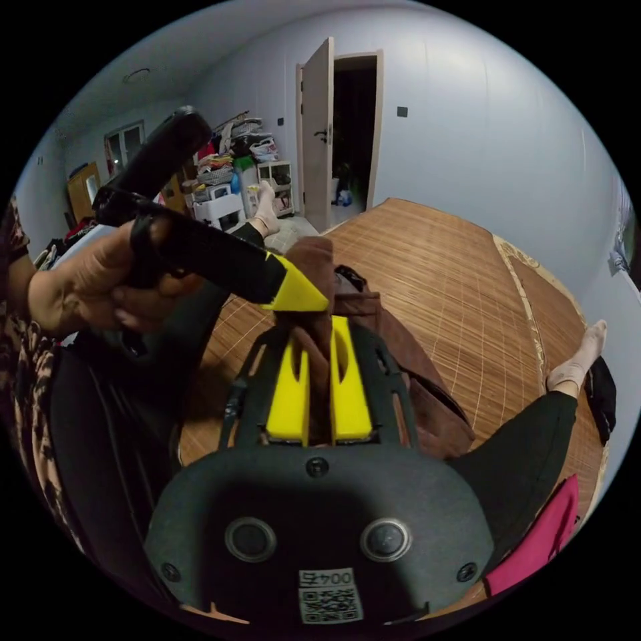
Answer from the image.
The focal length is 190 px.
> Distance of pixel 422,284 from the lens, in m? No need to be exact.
About 0.55 m.
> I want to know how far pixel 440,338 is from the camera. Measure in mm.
About 412 mm.
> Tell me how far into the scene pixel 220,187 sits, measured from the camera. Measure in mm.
About 2099 mm.
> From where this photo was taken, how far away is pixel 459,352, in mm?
About 383 mm.
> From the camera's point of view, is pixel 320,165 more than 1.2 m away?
Yes.
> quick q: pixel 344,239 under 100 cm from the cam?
Yes.
